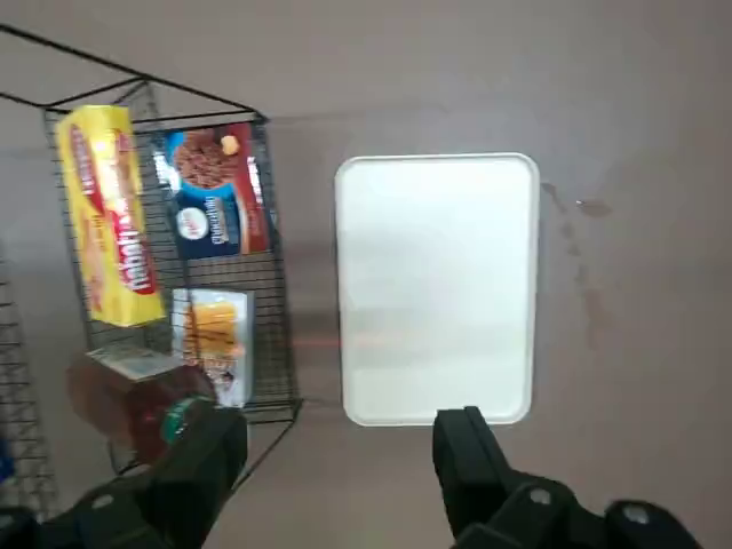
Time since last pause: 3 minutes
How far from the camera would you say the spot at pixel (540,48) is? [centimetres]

56.4

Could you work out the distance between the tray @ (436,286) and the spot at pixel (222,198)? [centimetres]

30.3

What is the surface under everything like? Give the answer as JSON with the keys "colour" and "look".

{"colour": "grey", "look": "smooth with a few stains"}

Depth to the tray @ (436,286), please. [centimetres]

61.5

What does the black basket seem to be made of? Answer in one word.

Metal

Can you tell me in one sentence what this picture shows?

A black gripper reaches over a grey surface where a wire basket of packaged groceries and a bottle sits to the left of a plain white tray.

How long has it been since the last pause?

3 minutes

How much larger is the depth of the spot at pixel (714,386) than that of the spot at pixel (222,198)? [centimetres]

9.2

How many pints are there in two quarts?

Four pints

